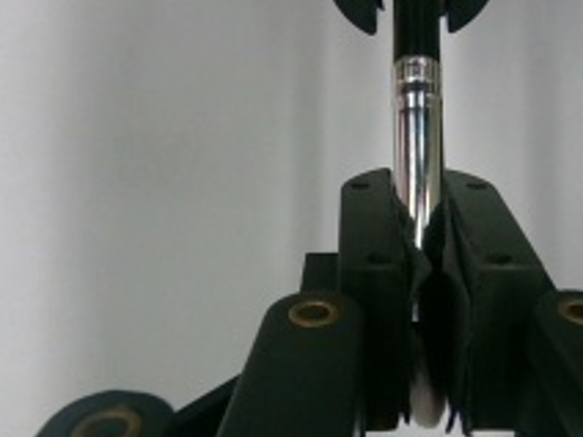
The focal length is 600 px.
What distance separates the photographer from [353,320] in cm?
7.2

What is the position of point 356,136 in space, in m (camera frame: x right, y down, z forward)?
(0.020, -0.025, 0.180)

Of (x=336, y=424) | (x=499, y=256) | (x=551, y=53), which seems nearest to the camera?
(x=336, y=424)

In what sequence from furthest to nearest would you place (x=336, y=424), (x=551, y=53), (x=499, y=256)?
(x=551, y=53), (x=499, y=256), (x=336, y=424)

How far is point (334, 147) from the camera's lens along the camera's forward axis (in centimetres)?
18.1

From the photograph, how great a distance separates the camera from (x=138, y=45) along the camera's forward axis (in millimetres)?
192

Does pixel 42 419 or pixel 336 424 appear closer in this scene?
pixel 336 424

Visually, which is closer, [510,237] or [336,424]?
[336,424]

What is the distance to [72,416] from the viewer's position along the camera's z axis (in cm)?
6.3

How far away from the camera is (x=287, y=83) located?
0.185m

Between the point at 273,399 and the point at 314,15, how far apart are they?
0.149 metres

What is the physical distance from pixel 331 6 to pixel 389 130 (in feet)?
0.139

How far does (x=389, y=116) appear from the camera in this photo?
0.179 m

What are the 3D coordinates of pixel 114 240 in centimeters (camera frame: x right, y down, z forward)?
(-5.2, 0.7, 18.7)

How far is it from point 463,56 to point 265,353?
139mm

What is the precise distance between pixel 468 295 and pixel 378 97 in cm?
11.3

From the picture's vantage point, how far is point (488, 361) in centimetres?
7.8

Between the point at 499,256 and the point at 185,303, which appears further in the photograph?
the point at 185,303

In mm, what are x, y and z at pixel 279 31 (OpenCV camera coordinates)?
(-3, -57, 187)

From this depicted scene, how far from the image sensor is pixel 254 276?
0.589 ft

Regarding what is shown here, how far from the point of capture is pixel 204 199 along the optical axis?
184 millimetres

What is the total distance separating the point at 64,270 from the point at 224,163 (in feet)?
0.188

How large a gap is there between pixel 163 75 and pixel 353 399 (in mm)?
151
